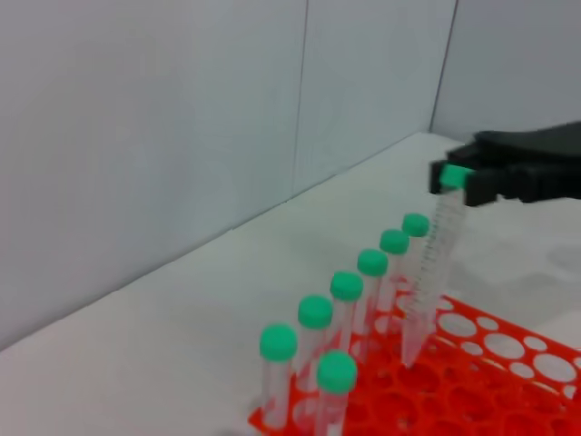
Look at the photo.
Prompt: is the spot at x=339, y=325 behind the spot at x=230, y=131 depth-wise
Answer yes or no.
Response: No

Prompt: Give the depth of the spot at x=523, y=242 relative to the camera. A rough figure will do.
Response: Approximately 65 cm.

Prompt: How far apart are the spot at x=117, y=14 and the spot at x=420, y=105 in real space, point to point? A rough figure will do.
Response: Approximately 59 cm.

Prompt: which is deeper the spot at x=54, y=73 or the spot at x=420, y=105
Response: Looks like the spot at x=420, y=105.

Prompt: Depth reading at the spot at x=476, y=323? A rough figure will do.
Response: It's 43 cm away.

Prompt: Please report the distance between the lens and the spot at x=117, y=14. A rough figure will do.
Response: Roughly 41 cm.

